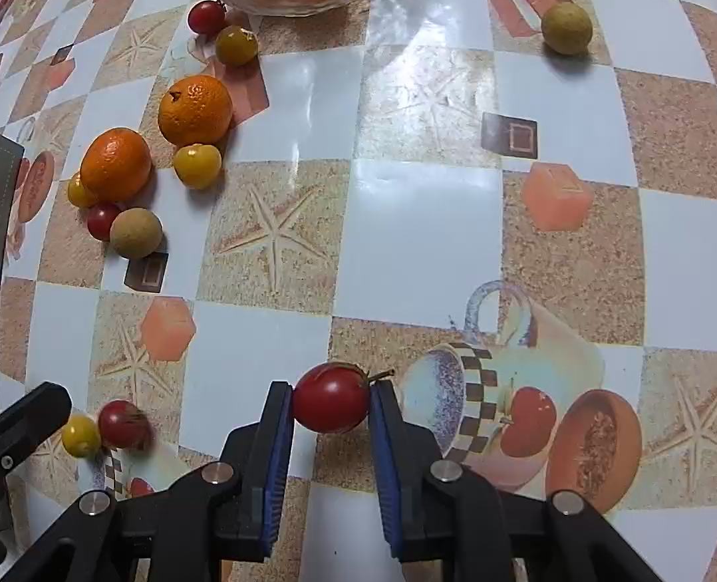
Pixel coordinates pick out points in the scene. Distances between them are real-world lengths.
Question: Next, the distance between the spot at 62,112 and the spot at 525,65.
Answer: Roughly 29.6 centimeters.

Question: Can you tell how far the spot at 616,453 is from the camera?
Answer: Somewhere near 12.7 centimeters.

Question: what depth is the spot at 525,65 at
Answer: It's 15.9 centimeters away.

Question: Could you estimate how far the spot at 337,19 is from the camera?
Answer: It's 18.2 centimeters away.

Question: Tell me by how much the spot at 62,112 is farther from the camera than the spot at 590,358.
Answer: Looks like 8.0 centimeters.

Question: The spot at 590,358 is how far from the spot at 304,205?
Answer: roughly 13.0 centimeters

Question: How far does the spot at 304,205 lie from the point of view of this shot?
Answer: 16.8 centimeters or so.

